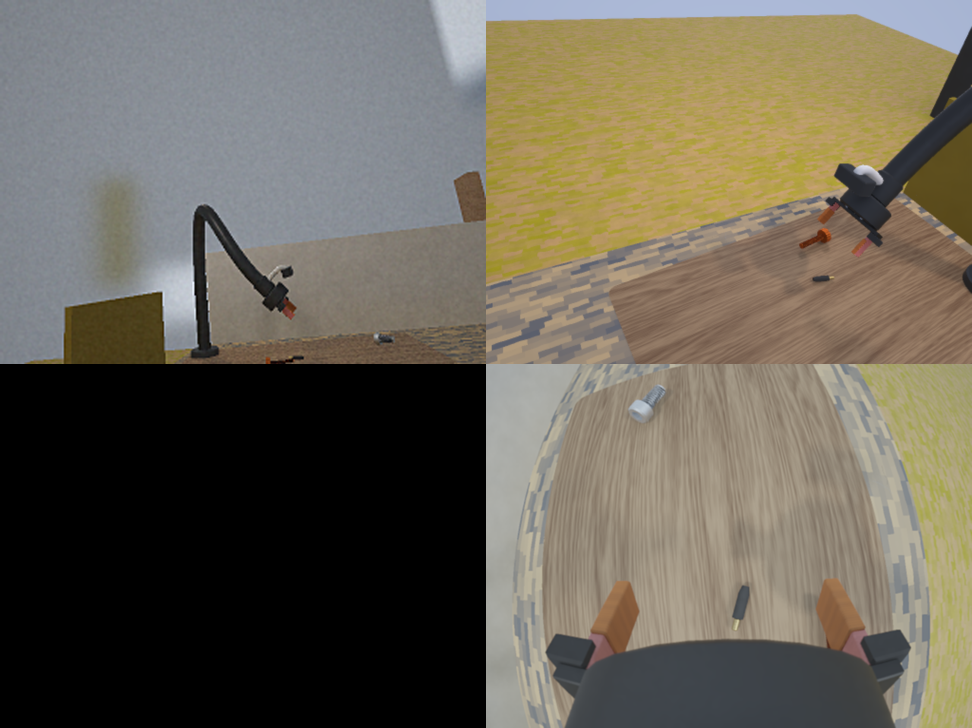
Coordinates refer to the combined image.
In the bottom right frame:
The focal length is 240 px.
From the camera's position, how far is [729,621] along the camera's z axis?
20.5 centimetres

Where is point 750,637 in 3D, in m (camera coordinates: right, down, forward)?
(0.019, 0.082, 0.200)

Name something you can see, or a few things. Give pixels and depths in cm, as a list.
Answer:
- plug [740,606]: 19.7 cm
- bolt [646,404]: 23.8 cm

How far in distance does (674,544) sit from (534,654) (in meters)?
0.247

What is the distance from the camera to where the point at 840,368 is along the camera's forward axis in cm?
26.6

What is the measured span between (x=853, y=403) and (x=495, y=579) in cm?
71.4

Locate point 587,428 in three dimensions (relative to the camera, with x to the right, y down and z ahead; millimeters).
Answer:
(-209, -175, 275)

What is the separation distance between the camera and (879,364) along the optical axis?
1.204 meters

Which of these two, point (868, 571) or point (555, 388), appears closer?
point (868, 571)

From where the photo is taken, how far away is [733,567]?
21.5 centimetres

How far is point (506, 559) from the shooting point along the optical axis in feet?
1.169

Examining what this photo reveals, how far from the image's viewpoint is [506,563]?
1.167ft

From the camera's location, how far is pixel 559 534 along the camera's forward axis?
9.47 inches

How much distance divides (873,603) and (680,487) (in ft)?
0.750

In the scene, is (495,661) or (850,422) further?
(495,661)

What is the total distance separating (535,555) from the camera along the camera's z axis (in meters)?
0.239

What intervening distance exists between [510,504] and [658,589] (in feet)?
1.562

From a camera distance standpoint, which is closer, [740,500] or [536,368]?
[740,500]
